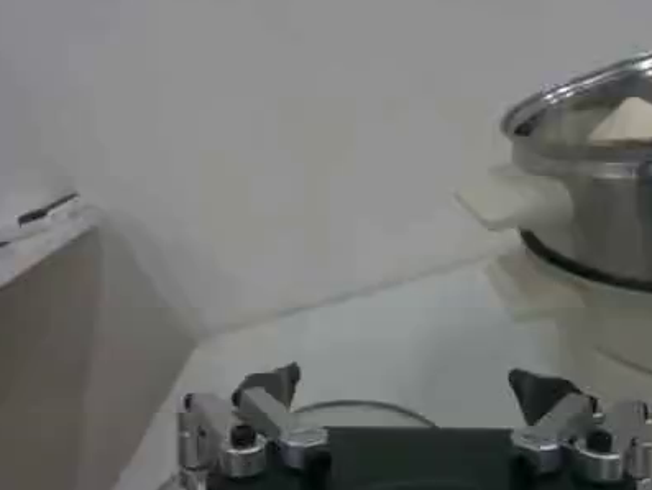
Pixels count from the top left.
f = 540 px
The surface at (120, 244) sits 29.4 inches from the camera.
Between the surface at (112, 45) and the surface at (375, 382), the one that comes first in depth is the surface at (375, 382).
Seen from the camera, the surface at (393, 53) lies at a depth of 24.4 inches.
